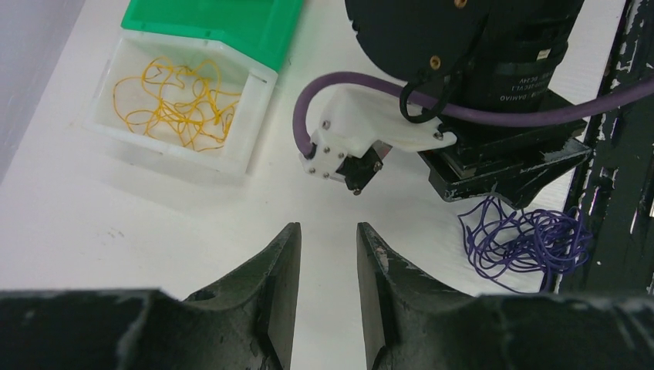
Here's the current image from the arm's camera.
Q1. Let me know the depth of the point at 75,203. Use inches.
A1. Approx. 17.5 in

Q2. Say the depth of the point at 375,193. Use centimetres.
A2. Approx. 33.1 cm

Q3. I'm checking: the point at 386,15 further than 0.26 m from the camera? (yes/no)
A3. No

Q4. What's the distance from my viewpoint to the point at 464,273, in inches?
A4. Approx. 11.6 in

